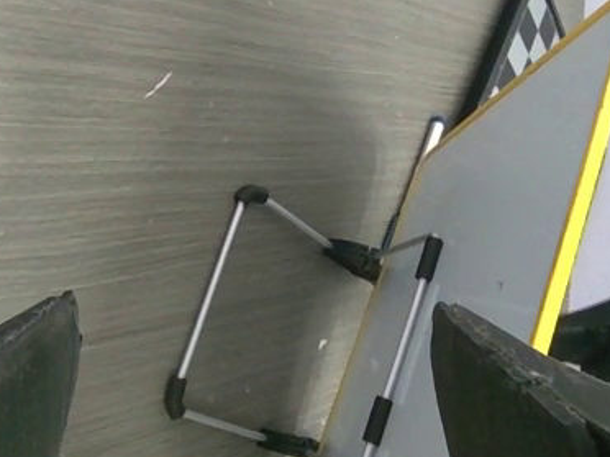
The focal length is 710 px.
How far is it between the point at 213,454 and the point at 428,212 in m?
0.214

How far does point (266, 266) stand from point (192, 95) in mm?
131

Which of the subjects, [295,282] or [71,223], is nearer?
[71,223]

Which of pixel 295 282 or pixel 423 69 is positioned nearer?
pixel 295 282

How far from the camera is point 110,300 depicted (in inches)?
15.59

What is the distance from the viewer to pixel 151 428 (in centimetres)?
42.5

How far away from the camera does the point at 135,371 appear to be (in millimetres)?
412

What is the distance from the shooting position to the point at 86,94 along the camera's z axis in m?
0.374

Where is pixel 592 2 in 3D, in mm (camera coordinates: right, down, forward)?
(373, -295, 940)

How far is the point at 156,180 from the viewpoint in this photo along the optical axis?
41.4 cm

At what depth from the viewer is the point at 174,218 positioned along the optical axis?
0.427m

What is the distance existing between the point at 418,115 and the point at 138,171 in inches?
11.96

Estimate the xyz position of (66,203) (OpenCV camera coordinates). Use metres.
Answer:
(-0.127, -0.013, 0.369)

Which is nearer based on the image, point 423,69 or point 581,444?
point 581,444

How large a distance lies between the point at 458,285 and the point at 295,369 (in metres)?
0.183

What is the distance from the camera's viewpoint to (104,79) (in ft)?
1.252

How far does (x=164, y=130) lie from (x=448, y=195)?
0.180 m

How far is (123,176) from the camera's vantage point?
1.300 feet

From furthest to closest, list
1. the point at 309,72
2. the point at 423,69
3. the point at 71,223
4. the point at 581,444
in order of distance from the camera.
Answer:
the point at 423,69 > the point at 309,72 > the point at 71,223 > the point at 581,444

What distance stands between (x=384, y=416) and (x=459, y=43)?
407 millimetres

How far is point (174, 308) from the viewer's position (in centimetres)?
43.2

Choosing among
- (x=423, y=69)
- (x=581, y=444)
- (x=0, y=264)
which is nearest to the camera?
(x=581, y=444)

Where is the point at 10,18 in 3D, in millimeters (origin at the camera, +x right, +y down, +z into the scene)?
(-145, -103, 338)
